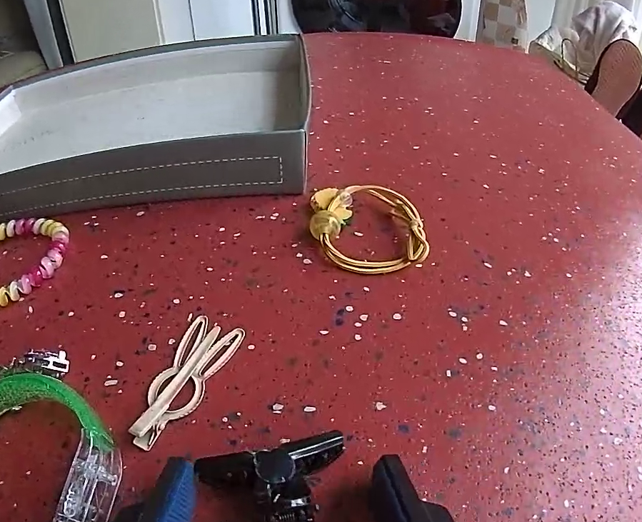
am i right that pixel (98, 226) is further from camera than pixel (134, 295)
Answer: yep
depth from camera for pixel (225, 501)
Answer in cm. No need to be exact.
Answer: 11
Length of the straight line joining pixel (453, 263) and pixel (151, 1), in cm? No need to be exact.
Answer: 107
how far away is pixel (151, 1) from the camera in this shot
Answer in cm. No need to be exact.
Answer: 90
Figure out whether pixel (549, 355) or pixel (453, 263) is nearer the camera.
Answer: pixel (549, 355)
